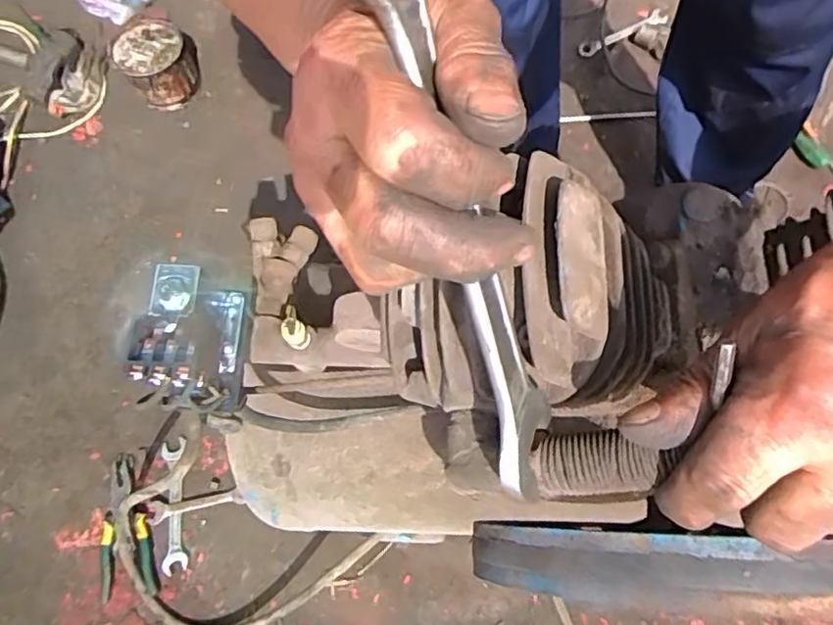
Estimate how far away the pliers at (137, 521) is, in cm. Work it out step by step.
Edge pixels: (131, 454), (151, 594)
True size parallel to the image plane ≈ 21.6 cm
Apparent size = √((151 - 131)² + (594 - 454)²) = 141 px
Focal length ≈ 630 px
Distance = focal length × true size / apparent size = 630 × 21.6 / 141 = 96.5 cm
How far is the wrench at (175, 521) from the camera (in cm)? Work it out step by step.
Edge pixels: (170, 442), (170, 577)
True size parallel to the image plane ≈ 20.8 cm
Apparent size = 577 - 442 = 135 px
Distance = focal length × true size / apparent size = 630 × 20.8 / 135 = 97.1 cm
